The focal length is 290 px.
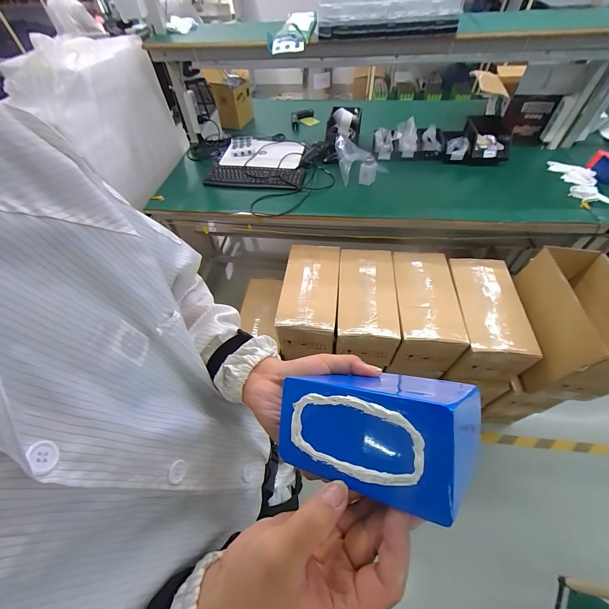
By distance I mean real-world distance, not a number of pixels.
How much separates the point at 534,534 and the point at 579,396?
617 millimetres

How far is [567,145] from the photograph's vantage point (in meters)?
1.267

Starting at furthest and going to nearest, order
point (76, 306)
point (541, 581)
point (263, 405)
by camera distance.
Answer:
point (541, 581), point (263, 405), point (76, 306)

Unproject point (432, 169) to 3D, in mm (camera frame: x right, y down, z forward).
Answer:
(611, -647, 1370)

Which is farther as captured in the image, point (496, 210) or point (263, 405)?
point (496, 210)

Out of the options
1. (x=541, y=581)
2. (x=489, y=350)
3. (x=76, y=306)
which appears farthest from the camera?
(x=541, y=581)

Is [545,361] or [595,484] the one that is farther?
[595,484]

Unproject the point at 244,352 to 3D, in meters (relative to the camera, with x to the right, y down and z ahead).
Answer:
(-0.067, 0.055, 0.324)

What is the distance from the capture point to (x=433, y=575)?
1.132 metres

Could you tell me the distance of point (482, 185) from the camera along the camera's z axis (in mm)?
1319

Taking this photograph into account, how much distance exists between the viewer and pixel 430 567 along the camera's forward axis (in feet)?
3.785

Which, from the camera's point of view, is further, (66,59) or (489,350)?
(66,59)

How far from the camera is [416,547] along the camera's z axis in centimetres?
122.9

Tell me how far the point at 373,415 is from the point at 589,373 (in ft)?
3.067

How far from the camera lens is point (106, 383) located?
0.740 ft

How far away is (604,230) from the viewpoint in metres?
1.008

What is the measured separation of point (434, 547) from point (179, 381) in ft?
4.839

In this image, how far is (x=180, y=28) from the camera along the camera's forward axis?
1219mm

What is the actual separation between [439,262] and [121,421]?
108.9 centimetres

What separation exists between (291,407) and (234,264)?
1.732 meters

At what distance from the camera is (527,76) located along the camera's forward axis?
4.017ft

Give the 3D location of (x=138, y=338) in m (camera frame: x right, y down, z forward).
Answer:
(-0.154, 0.031, 0.265)

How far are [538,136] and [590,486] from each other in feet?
4.870
